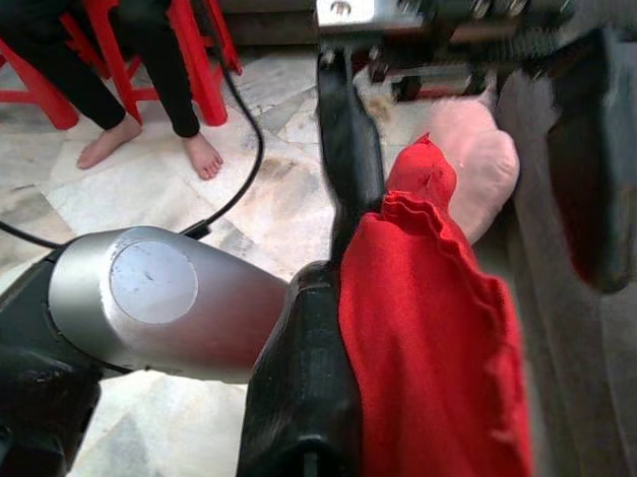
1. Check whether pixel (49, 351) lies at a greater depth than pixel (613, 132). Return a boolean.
true
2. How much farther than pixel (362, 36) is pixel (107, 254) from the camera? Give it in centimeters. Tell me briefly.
Around 11.2 cm deeper.
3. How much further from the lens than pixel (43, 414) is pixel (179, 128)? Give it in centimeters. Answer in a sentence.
I'd say 97.7 cm.
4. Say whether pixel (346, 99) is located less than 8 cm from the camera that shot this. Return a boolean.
false
